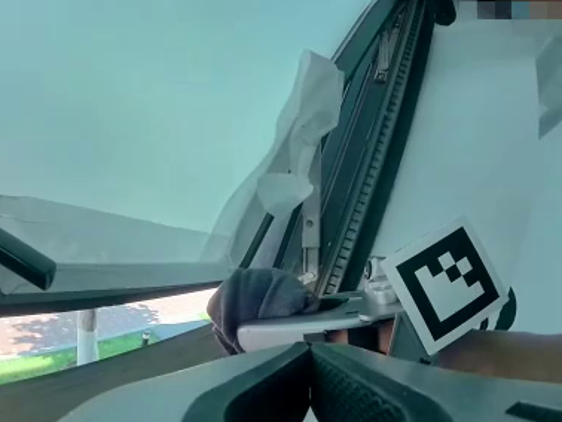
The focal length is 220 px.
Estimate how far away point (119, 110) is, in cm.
14.4
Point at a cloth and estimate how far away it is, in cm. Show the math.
Position in the image: (260, 299)
Endpoints: (211, 326), (297, 277)
Apparent size = sqrt((297 - 211)^2 + (326 - 277)^2) = 99 px
Real size: about 8.4 cm
Depth = focal length * real size / apparent size = 220 * 8.4 / 99 = 18.7 cm
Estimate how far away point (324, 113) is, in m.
0.32
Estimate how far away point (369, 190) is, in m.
0.34
